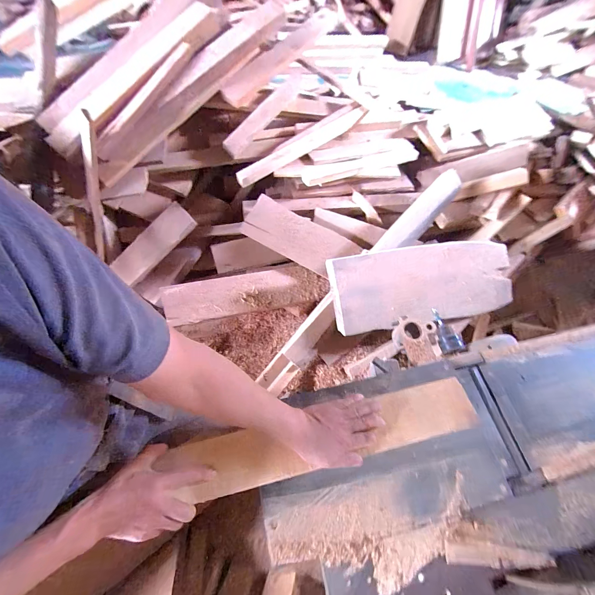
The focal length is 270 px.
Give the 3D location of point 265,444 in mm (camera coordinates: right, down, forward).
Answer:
(-60, 274, 514)

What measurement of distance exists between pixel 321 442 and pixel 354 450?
69 millimetres

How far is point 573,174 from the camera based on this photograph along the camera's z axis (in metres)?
1.567

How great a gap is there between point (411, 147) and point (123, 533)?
168.1 cm

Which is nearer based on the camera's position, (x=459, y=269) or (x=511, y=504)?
(x=511, y=504)

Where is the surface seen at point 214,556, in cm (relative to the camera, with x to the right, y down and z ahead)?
(-26.6, 83.2, 88.2)

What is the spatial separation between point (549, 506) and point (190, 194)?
1613 mm

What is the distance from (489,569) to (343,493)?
0.267m

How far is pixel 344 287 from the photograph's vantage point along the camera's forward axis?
102.5 centimetres

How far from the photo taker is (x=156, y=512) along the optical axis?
0.423 meters

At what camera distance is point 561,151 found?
1.529 metres

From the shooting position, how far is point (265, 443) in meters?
0.515

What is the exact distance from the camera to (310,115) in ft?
4.563

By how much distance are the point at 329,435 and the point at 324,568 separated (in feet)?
0.719

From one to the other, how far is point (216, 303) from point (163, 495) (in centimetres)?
77.3

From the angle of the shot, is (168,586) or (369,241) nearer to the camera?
(168,586)

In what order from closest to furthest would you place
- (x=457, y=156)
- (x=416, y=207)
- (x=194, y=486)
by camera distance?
1. (x=194, y=486)
2. (x=416, y=207)
3. (x=457, y=156)

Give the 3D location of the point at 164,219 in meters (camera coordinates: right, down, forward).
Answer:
(-0.660, -0.386, 1.361)

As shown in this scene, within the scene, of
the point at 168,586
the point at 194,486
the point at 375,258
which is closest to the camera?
the point at 194,486

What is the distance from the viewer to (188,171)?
52.01 inches

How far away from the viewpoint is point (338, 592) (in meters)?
0.453

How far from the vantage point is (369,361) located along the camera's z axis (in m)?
1.163
